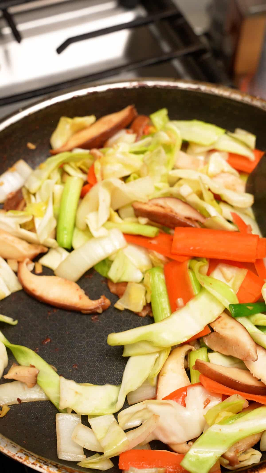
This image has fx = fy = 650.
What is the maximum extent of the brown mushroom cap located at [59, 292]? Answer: 0.064 meters
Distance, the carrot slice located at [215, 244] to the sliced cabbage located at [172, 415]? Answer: 0.116 meters
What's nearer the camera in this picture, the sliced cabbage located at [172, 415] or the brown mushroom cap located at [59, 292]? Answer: The sliced cabbage
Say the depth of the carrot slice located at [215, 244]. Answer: 0.429 meters
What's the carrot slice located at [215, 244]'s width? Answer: 0.018 meters
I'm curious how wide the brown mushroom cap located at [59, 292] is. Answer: 0.019 meters
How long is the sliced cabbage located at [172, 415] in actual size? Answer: 0.061 meters
